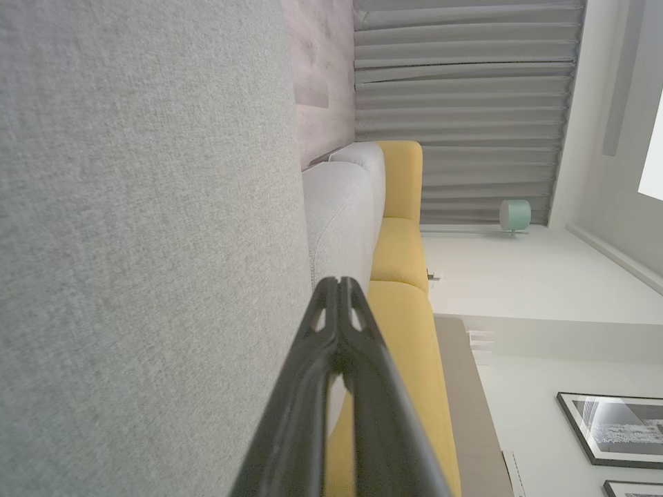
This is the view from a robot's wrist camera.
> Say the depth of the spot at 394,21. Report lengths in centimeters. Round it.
314 cm.
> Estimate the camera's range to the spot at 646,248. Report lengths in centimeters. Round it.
245 cm.
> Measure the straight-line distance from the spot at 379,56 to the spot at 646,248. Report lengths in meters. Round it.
2.79 m.
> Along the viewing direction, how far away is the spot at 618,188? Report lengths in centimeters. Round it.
282 cm.
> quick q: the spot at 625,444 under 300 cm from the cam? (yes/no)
Yes.
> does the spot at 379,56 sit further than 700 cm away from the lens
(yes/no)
No.
